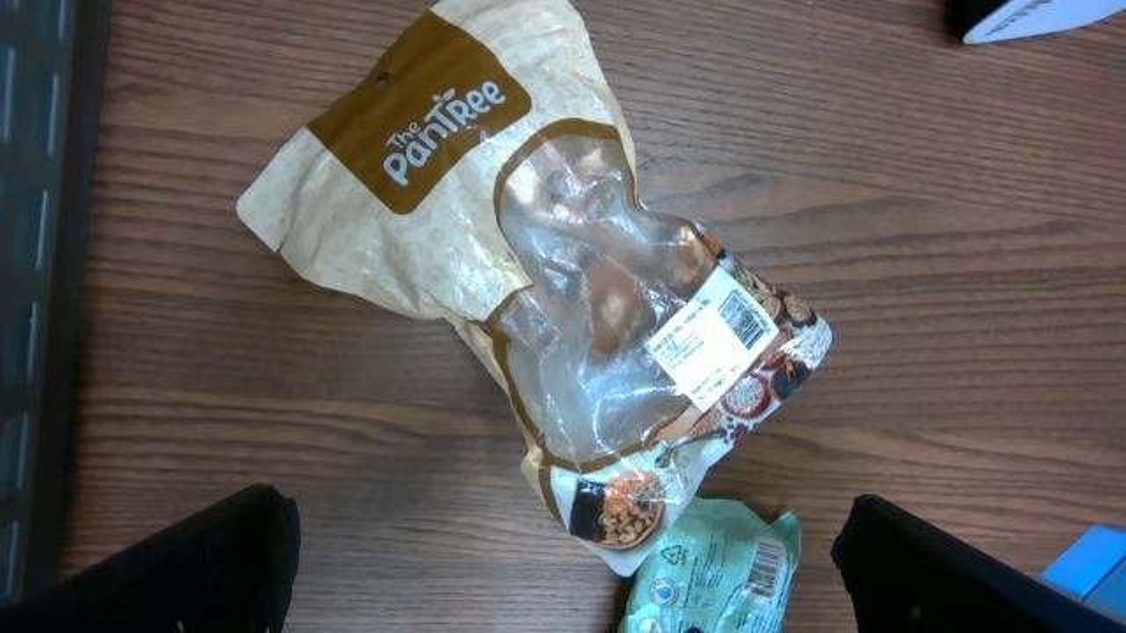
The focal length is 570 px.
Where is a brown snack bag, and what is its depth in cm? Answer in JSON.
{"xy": [444, 201], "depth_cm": 19.9}
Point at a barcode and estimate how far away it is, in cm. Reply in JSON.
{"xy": [745, 317], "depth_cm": 23.5}
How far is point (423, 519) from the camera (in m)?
0.26
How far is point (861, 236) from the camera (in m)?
0.28
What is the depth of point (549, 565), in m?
0.27
